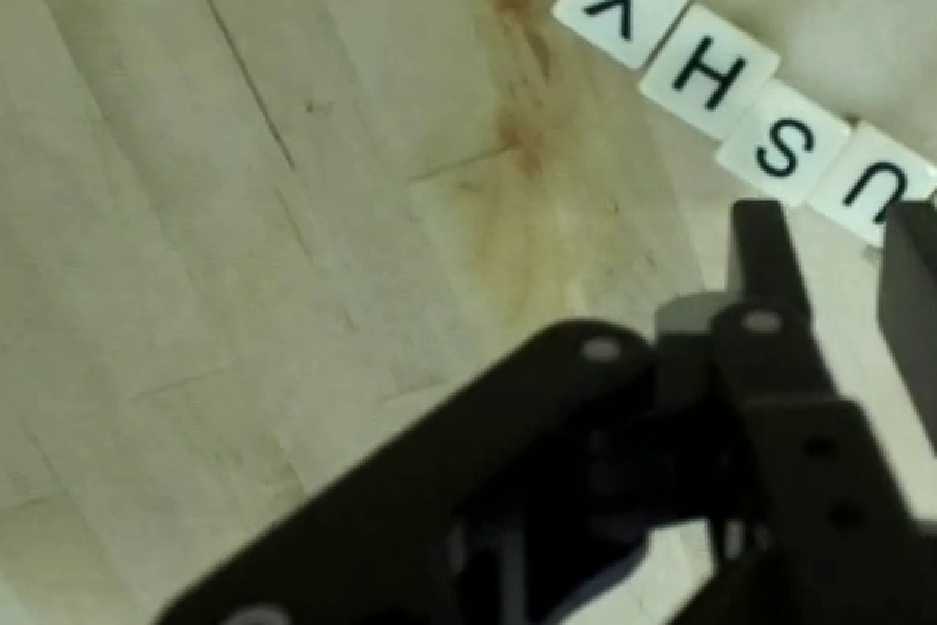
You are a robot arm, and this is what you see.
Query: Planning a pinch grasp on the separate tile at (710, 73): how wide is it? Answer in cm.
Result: 1.9 centimetres
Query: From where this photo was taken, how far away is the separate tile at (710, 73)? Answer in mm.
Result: 195 millimetres
